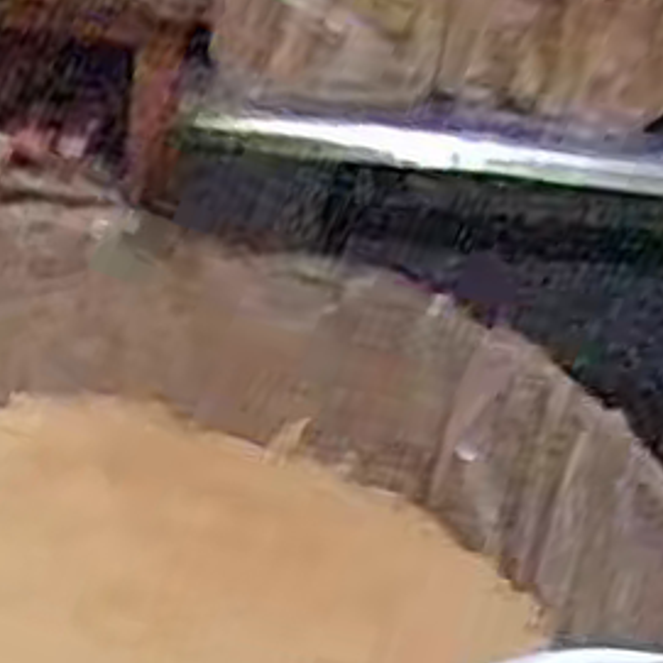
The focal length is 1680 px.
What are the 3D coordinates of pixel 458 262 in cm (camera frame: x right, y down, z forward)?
(9.0, -4.8, 122.1)

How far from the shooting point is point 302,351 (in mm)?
1267

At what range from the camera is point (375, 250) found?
4.044 ft

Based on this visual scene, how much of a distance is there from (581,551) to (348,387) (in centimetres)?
23.8

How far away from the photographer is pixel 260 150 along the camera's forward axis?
1192mm

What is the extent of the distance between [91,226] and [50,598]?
1.052 ft

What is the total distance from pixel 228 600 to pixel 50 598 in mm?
121

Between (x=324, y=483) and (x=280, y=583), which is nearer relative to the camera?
(x=280, y=583)

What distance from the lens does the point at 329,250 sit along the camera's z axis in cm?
123.5

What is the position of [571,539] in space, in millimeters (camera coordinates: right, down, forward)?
(157, 137, 1119)

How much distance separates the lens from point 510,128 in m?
1.177

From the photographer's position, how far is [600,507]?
1.118 m

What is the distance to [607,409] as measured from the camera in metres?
1.158

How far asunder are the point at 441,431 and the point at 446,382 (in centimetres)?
3.7

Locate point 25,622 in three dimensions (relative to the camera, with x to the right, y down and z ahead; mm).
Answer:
(-201, 191, 1086)

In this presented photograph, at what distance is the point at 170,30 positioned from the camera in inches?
49.76

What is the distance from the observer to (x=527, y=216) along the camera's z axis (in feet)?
3.956

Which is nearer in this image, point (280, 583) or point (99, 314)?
point (280, 583)

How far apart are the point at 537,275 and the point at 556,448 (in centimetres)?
13.2

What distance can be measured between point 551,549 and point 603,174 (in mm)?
266

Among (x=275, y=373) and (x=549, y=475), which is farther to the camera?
(x=275, y=373)
